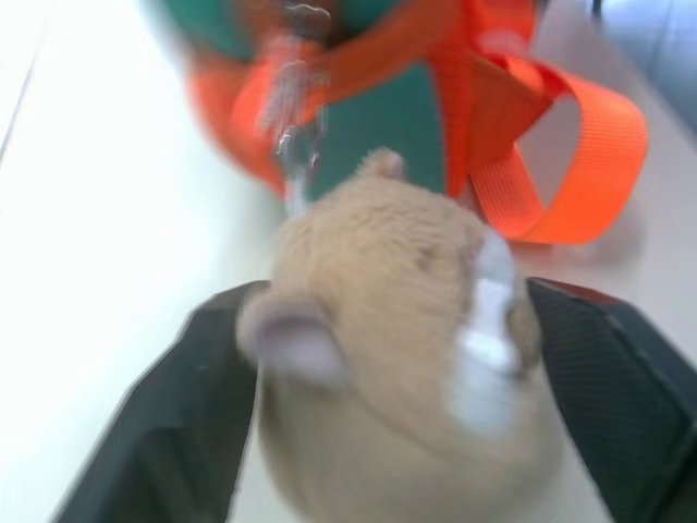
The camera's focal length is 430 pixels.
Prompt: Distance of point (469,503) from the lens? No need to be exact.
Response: 7 cm

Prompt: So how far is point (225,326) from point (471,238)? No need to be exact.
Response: 5 cm

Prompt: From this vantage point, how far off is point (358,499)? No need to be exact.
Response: 7 cm

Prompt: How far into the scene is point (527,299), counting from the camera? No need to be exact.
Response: 9 cm

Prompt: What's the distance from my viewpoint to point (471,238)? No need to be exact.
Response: 8 cm

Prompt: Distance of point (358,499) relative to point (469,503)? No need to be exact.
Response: 2 cm

